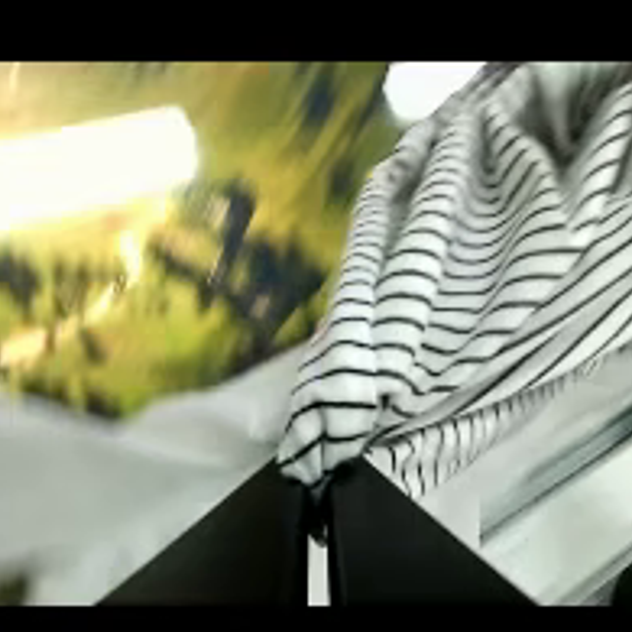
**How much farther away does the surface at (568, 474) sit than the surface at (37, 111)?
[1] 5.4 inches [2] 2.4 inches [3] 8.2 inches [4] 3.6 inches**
4

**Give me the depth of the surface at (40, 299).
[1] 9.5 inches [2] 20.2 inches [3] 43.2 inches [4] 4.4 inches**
2

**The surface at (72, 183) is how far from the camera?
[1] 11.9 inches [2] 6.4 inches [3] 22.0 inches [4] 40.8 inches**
3

